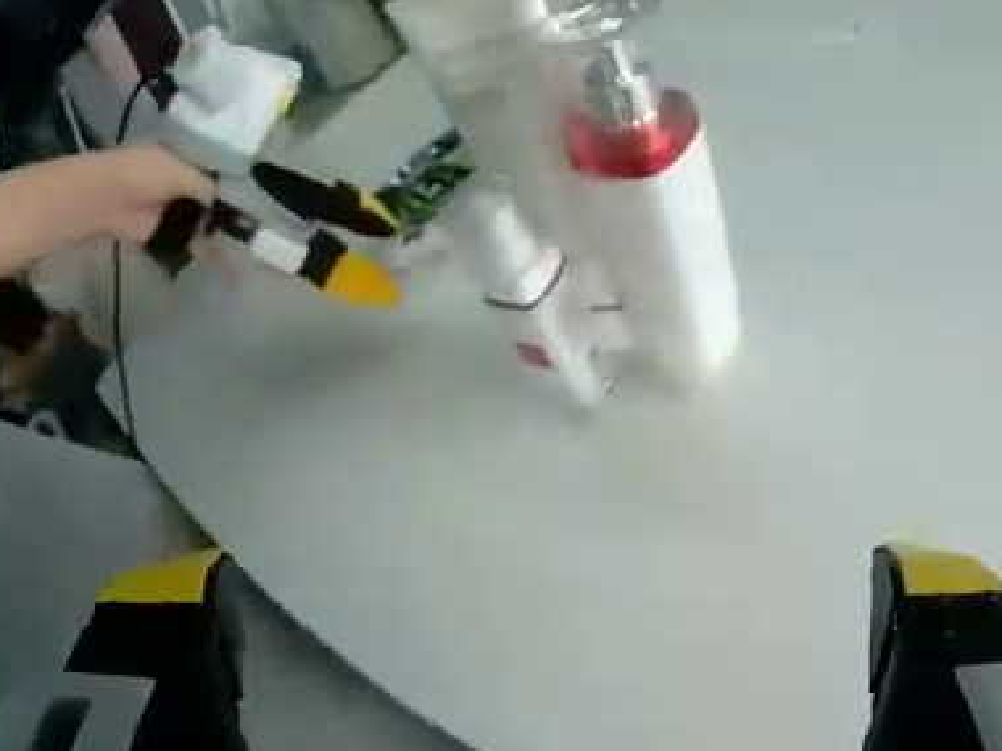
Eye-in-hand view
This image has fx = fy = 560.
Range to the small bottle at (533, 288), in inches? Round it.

8 in

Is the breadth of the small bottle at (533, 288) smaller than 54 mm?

Yes

